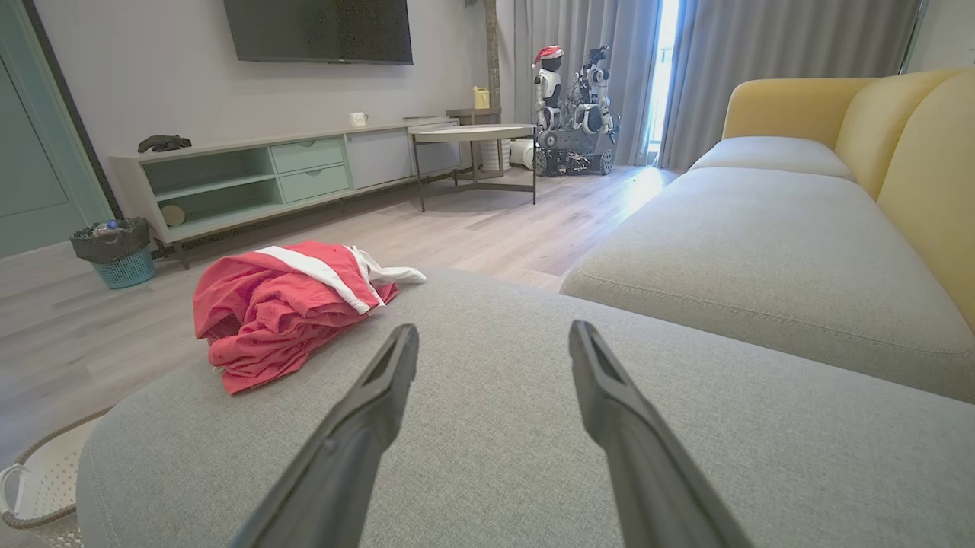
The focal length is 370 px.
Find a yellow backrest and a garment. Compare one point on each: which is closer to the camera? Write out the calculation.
Yellow backrest: at (881, 107), depth ~ 127.5 cm
Garment: at (282, 295), depth ~ 37.7 cm
Comparison: 37.7 < 127.5
Closer to the camera: garment
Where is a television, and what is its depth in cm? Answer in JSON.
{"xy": [323, 31], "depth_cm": 219.6}
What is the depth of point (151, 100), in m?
1.70
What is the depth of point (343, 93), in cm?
247.8
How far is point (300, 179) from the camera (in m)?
2.04
